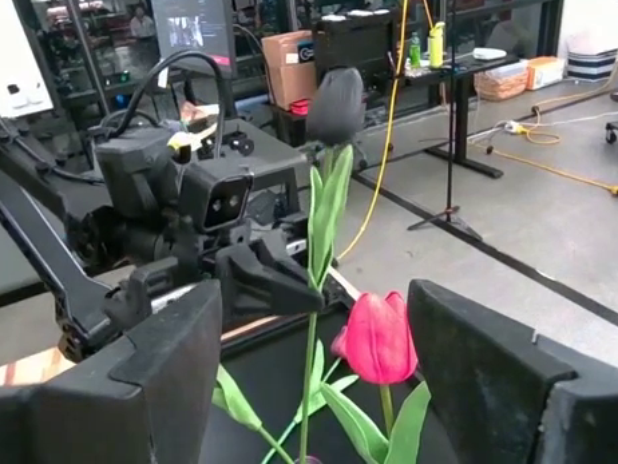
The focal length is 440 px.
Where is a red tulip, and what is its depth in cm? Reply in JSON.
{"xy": [375, 337], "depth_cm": 21.1}
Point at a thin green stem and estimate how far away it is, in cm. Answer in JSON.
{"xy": [384, 388], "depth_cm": 21.7}
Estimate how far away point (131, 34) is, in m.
3.203
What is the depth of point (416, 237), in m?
2.472
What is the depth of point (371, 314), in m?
0.214
